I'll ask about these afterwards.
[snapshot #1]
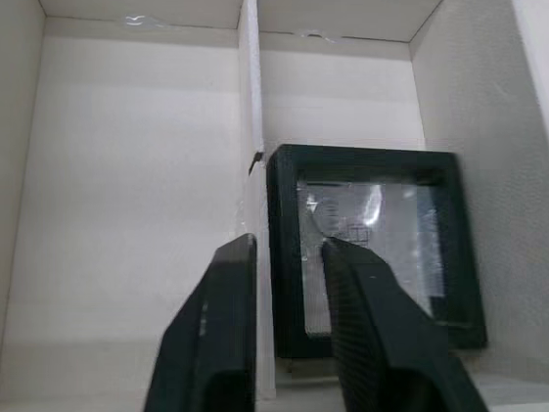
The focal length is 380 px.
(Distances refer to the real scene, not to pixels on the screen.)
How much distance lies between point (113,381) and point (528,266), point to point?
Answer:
0.132 m
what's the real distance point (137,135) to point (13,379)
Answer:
0.088 m
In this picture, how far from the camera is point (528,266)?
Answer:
0.117 m
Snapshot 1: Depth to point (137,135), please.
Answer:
0.138 m
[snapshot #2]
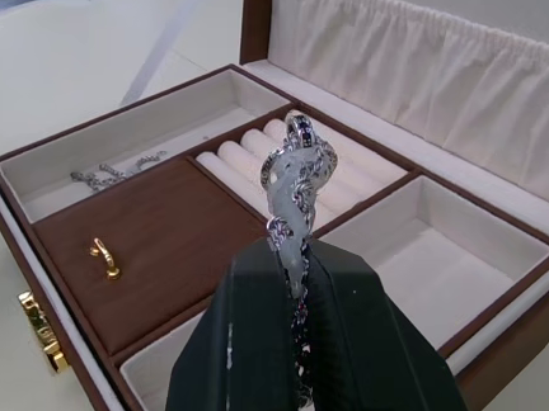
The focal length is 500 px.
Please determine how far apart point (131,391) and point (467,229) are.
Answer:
0.158 m
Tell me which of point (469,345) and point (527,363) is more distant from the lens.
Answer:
point (527,363)
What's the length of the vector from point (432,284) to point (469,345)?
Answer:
0.058 m
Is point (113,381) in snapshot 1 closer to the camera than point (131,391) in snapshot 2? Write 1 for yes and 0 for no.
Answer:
1
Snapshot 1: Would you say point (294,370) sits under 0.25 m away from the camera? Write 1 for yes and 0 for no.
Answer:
1
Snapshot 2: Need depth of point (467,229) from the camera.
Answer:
0.225 m
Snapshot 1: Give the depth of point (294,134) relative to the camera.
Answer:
0.148 m
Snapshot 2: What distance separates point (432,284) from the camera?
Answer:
0.214 m
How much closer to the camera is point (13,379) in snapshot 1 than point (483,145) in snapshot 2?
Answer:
0.124 m
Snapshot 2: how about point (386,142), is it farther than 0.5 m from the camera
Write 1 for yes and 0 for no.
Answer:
0
